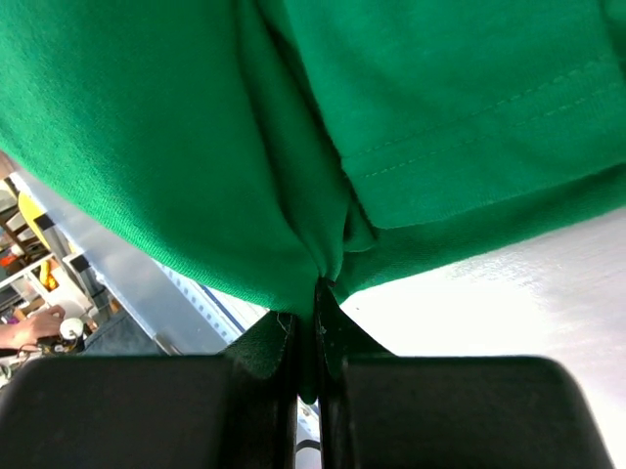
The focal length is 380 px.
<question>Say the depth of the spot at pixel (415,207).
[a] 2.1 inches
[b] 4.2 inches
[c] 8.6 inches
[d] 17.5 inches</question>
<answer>b</answer>
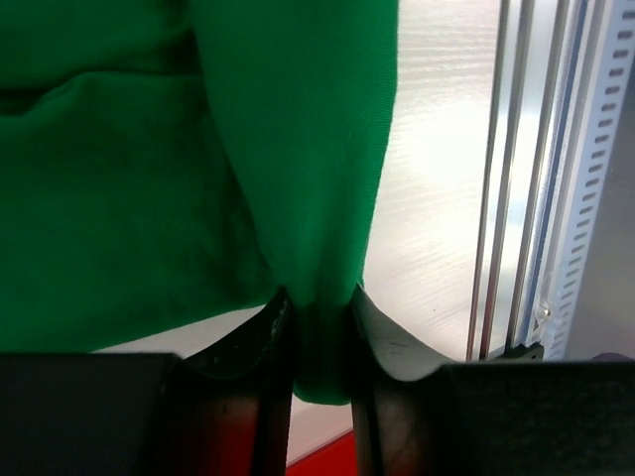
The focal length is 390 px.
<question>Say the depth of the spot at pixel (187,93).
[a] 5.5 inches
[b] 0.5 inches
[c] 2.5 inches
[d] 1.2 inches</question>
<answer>a</answer>
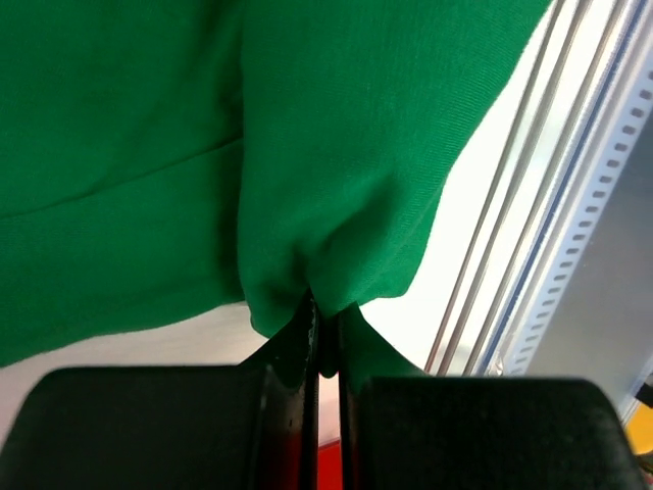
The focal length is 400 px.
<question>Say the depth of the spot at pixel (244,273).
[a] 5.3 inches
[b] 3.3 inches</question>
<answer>a</answer>
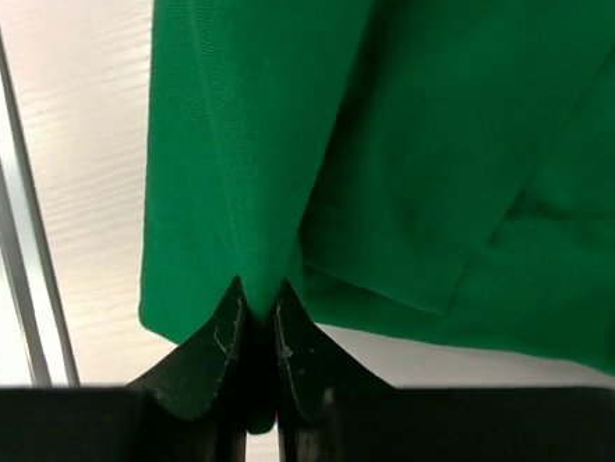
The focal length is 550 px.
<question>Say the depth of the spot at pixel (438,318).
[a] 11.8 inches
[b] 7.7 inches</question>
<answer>b</answer>
